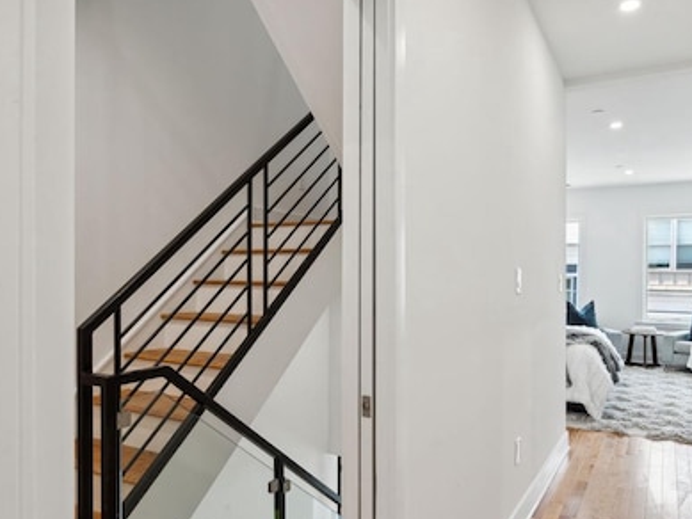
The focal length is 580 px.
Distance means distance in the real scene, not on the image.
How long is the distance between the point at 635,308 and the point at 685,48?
20.0ft

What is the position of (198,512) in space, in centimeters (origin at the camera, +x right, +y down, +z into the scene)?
(-60, 105, 238)

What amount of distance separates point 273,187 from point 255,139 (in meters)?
0.43

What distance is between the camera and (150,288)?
372cm

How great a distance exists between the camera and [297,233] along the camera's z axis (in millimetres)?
4293

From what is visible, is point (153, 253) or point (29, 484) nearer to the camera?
point (29, 484)

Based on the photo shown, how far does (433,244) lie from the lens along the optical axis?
1.72 meters

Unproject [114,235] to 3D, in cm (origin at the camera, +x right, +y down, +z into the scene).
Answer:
(-129, -12, 340)

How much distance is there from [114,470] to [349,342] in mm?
1135

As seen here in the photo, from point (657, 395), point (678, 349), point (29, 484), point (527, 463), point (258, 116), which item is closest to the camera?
point (29, 484)

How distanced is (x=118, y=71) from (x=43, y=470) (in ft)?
10.4

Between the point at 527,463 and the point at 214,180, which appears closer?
the point at 527,463

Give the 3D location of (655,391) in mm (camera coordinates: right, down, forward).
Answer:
(3320, 1421, 5812)

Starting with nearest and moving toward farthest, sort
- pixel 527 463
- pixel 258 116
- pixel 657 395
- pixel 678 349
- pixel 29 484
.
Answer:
pixel 29 484, pixel 527 463, pixel 258 116, pixel 657 395, pixel 678 349

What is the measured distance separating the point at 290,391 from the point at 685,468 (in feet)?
8.78

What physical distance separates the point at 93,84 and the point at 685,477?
4.10 meters

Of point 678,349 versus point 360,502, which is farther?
point 678,349

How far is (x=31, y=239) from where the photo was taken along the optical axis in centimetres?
66

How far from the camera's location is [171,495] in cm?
229

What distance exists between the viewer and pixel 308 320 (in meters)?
3.41

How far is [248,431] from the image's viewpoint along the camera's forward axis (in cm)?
244

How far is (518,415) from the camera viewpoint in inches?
105

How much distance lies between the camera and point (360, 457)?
4.92 feet
